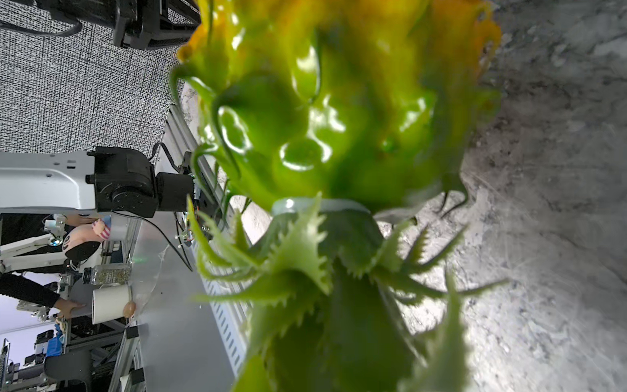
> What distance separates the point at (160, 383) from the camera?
About 54.8 cm
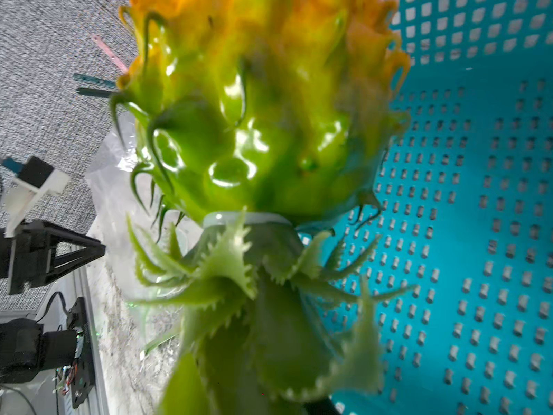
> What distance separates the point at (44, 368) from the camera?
About 39.3 cm
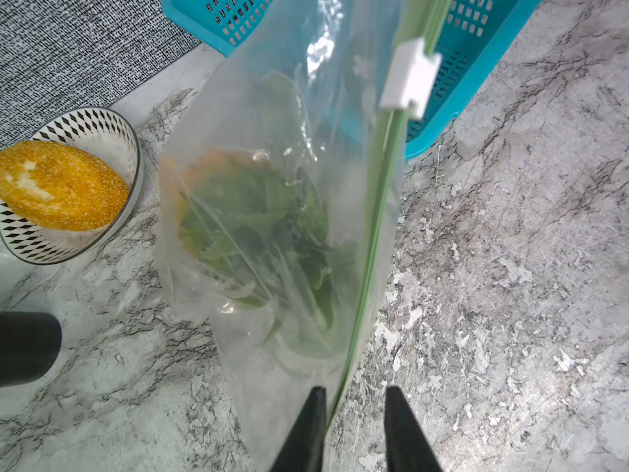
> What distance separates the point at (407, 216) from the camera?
About 30.3 cm
